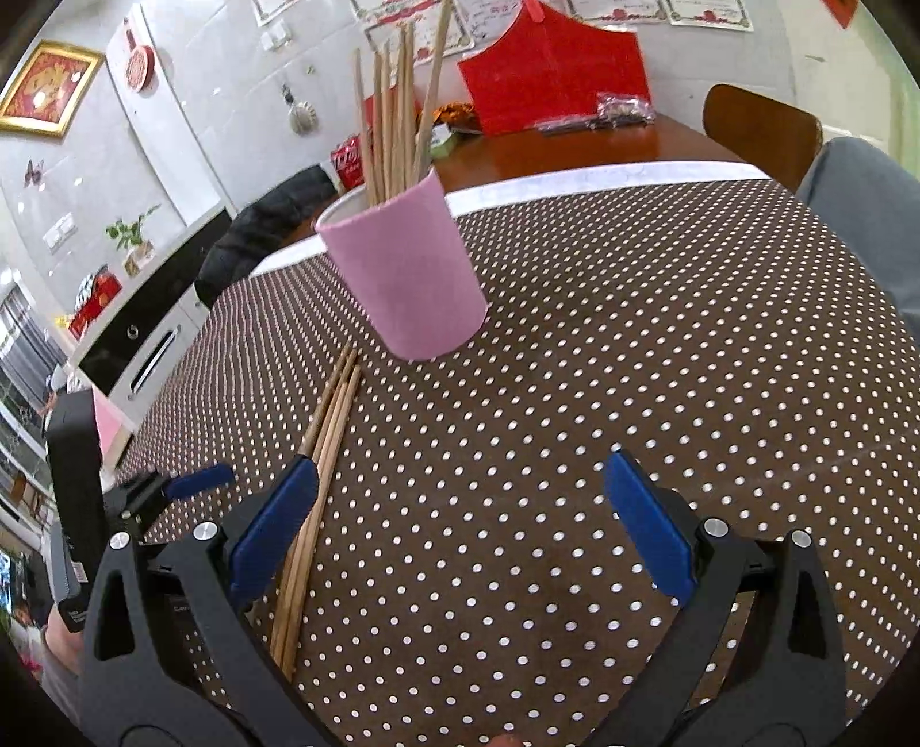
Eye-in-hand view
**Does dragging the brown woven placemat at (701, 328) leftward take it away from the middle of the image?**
No.

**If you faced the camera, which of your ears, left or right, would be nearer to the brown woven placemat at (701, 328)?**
Left.

